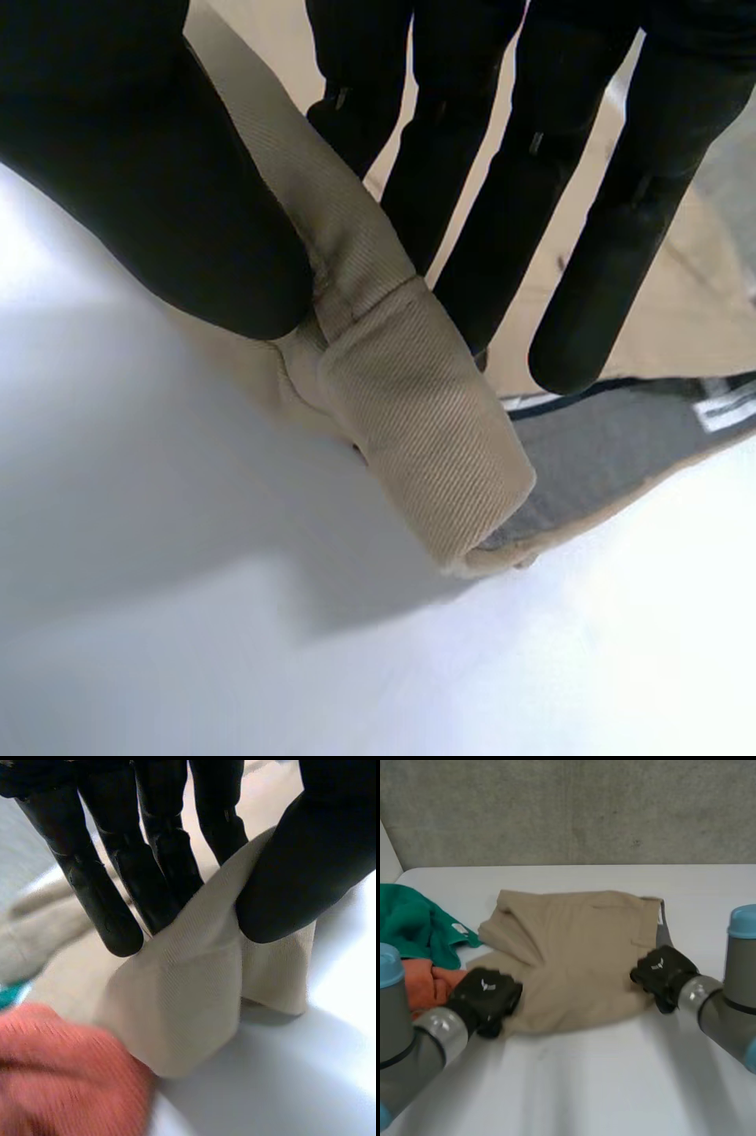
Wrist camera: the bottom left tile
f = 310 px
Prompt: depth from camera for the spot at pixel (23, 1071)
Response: 141mm.

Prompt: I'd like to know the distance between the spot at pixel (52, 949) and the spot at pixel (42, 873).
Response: 413mm.

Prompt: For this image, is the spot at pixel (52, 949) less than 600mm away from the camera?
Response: Yes.

